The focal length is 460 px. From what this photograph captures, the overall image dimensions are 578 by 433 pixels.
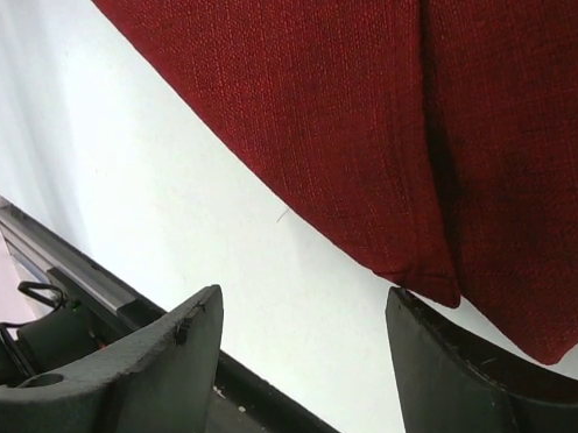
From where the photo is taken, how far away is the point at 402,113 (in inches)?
5.16

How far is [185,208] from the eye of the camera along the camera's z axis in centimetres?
26.6

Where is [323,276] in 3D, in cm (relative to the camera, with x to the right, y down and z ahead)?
(1.5, 2.6, 19.9)

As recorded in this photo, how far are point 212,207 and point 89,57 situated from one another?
13.3cm

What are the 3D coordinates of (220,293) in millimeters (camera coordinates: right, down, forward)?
(-23, 26, 155)

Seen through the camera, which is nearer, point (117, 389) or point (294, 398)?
point (117, 389)

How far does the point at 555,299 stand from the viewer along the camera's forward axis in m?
0.118

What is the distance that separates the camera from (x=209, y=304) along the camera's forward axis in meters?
0.130

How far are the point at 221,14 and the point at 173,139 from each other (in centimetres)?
9.8

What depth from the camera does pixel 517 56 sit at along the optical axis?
0.108 meters

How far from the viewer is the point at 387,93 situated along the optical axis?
133 mm

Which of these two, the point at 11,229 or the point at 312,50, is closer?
the point at 312,50

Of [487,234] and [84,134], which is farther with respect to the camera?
[84,134]

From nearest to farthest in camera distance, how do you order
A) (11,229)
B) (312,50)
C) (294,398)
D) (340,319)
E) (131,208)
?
(312,50) → (340,319) → (294,398) → (131,208) → (11,229)

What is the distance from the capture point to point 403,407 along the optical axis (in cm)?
12.3

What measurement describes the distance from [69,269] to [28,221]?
14.6 centimetres

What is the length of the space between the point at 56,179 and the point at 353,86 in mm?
353

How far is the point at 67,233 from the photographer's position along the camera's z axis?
0.440 metres

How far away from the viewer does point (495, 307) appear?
5.11 inches

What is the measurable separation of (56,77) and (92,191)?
0.085 m

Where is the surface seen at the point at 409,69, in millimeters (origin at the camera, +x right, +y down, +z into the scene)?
(33, -41, 126)

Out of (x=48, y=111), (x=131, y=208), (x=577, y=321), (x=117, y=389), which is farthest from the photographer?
(x=48, y=111)

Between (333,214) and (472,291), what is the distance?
52 mm
